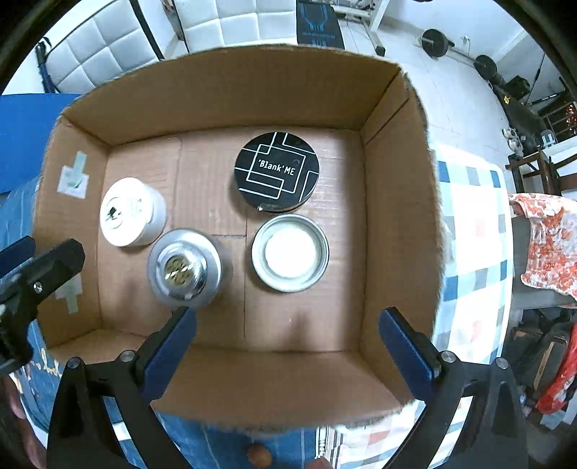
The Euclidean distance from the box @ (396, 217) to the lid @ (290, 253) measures four inches.
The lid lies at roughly seven inches from the camera.
